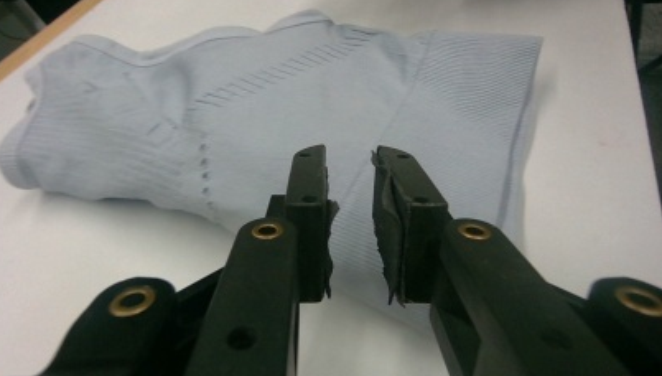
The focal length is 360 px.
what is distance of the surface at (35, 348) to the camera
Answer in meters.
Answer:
It's 0.165 meters away.
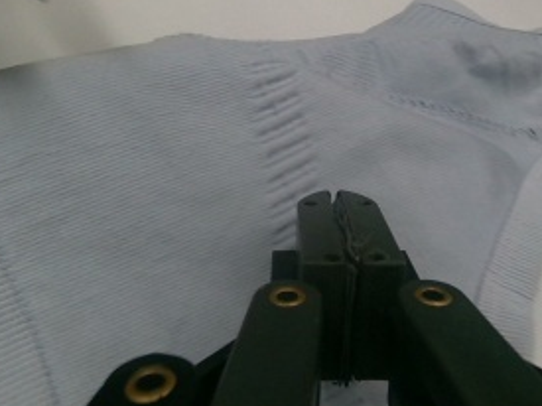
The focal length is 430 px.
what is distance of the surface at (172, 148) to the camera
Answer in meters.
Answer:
It's 0.117 meters away.
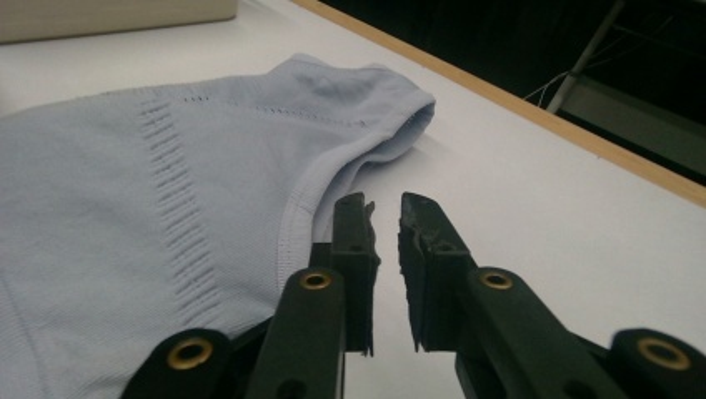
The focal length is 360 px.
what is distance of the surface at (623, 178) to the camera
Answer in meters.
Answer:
It's 0.307 meters away.
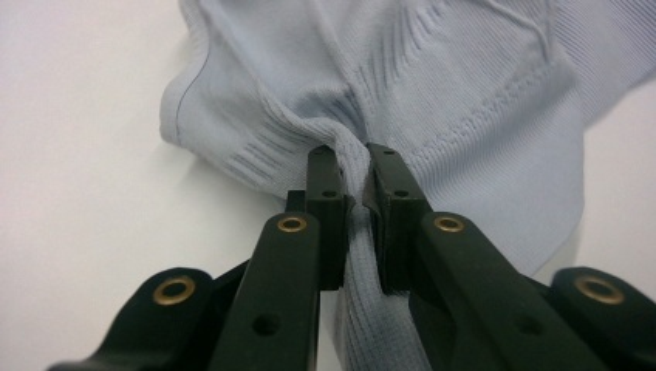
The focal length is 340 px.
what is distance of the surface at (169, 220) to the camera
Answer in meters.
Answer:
It's 0.151 meters away.
